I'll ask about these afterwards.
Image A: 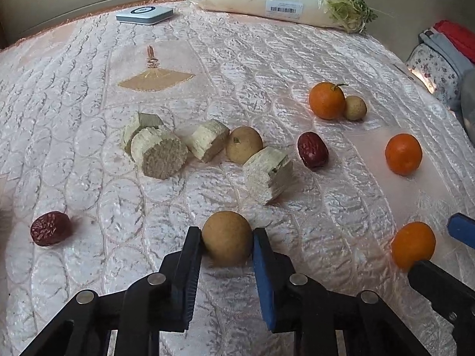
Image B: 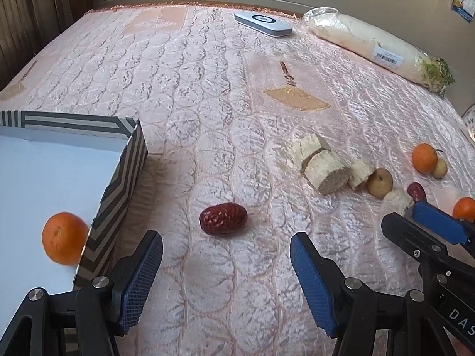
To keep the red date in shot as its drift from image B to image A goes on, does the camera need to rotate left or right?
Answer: Right
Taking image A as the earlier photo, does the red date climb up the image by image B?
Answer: No
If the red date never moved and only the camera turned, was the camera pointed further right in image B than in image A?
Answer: Yes
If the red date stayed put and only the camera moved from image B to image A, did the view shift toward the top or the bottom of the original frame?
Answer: The bottom
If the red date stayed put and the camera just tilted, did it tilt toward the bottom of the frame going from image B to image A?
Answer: Yes
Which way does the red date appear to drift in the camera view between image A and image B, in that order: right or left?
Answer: Left
